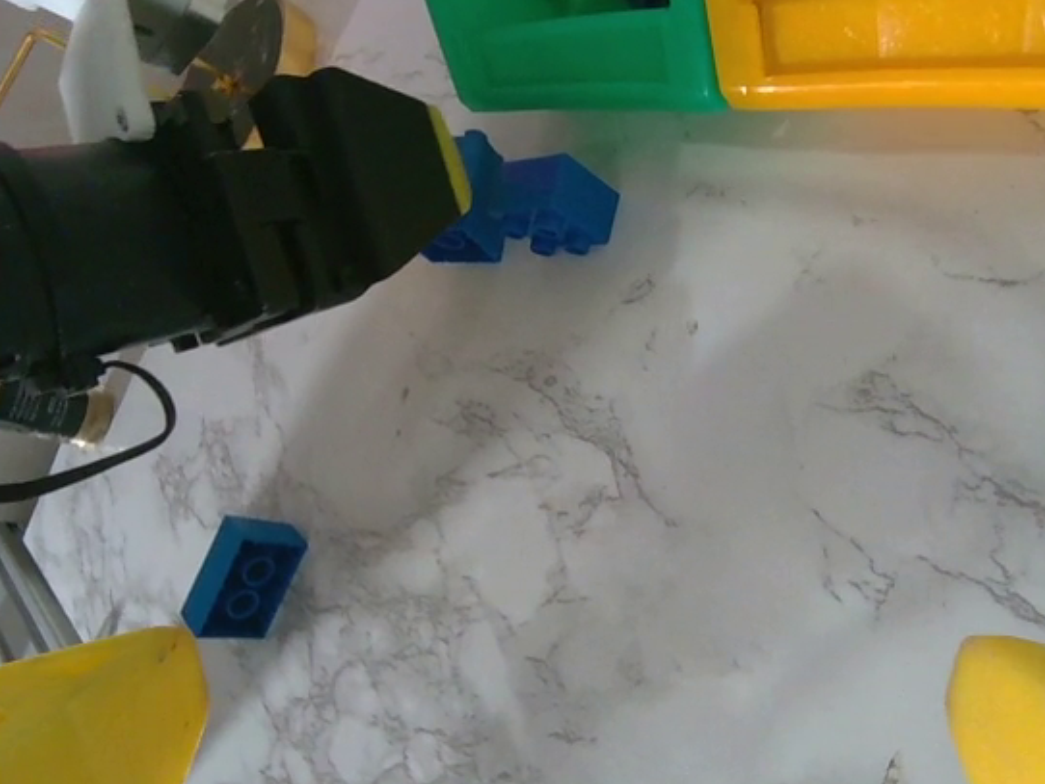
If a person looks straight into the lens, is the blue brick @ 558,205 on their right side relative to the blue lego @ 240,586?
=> No.
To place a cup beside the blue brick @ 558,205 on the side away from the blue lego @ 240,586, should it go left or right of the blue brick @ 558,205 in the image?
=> Right.
